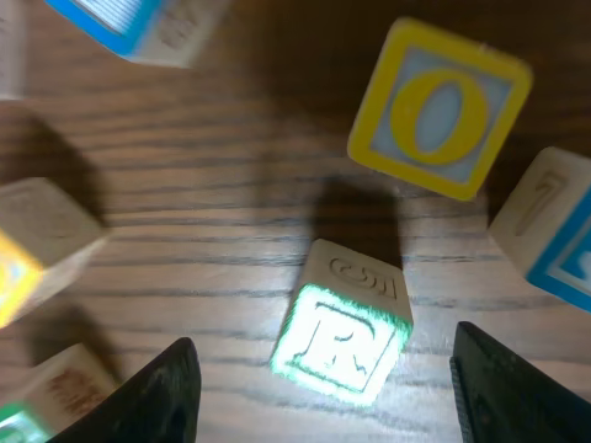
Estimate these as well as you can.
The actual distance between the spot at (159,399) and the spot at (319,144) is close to 3.0 in.
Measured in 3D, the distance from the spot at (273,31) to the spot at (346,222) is 2.3 in.
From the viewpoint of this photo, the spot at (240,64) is 4.5 in away.
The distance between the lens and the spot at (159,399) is 3.0 in.
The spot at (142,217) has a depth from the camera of 5.3 in.
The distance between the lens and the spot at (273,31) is 4.3 in.
